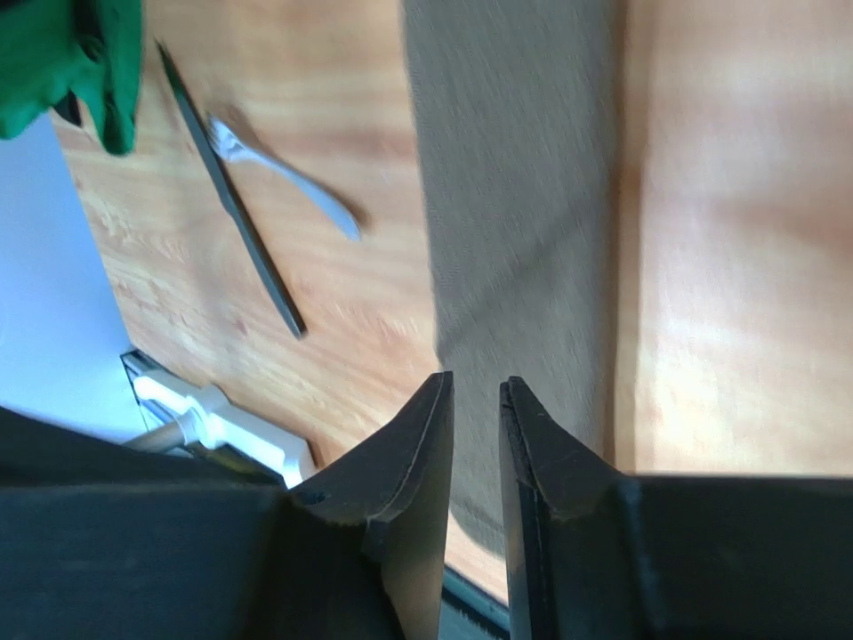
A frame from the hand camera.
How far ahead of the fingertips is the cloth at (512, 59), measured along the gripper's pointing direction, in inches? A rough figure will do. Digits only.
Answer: 5
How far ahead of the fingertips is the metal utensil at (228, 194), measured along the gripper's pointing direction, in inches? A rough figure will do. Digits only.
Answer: 9
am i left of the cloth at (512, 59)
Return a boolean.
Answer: True
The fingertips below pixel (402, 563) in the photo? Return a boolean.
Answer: False
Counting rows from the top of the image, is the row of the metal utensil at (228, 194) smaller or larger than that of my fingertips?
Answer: Smaller
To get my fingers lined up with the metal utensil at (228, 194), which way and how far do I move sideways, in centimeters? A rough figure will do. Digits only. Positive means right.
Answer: -17
